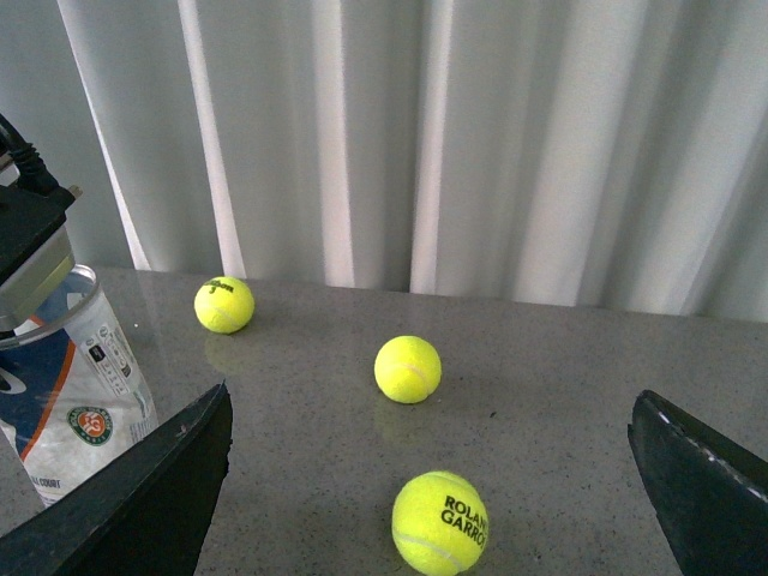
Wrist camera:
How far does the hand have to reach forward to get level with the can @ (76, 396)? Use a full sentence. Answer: For the fingertips to be even with the can @ (76, 396), the arm must advance 5.0 inches.
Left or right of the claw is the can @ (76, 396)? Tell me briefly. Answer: The can @ (76, 396) lies to the gripper's left.
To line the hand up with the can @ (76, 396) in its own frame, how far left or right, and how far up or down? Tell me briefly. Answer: Shift 7.3 inches left and 4.6 inches down.
